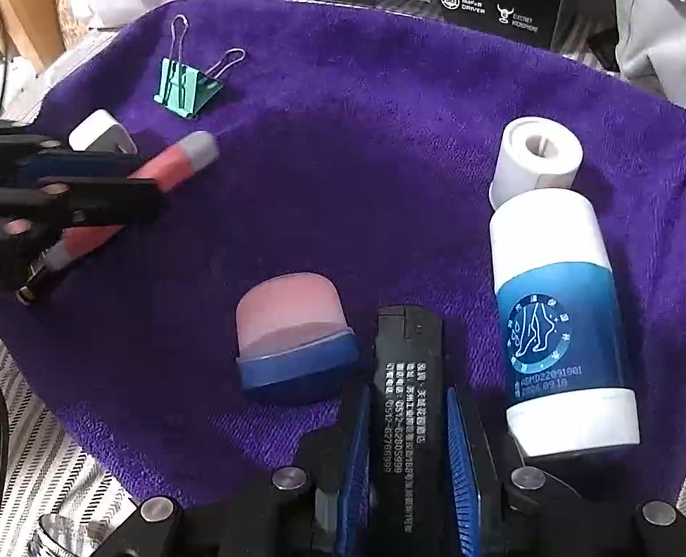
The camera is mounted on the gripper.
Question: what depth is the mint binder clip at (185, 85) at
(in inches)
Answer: 8.0 inches.

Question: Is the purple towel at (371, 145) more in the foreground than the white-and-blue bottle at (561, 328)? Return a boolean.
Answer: False

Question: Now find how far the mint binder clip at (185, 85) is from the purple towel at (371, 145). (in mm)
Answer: 109 millimetres.

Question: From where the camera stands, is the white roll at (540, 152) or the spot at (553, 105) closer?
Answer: The white roll at (540, 152).

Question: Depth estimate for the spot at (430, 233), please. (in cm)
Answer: 15.3 centimetres.

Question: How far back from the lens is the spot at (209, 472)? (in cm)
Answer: 12.3 centimetres.

